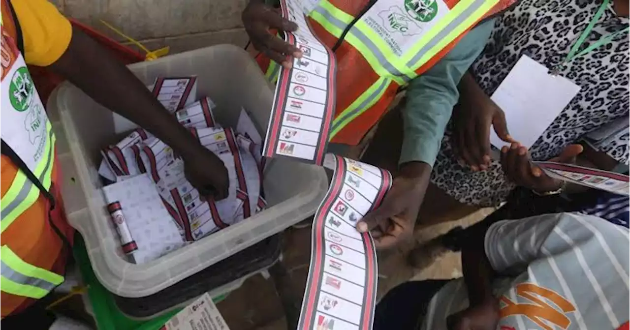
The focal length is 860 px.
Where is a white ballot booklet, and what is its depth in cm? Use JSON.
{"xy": [530, 100], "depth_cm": 174.0}
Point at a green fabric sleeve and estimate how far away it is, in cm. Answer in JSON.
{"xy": [437, 98], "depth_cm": 164.2}
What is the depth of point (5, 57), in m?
1.343
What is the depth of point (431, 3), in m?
1.557
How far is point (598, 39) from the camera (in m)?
1.620
